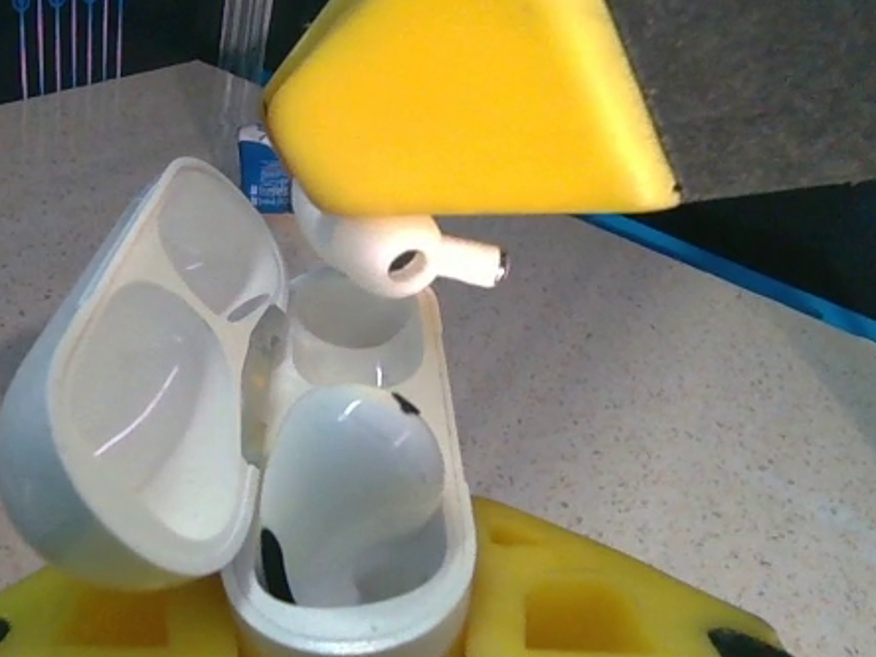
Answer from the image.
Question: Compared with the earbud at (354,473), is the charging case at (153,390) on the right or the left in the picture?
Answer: left

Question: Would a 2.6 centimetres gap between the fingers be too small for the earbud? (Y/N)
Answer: N

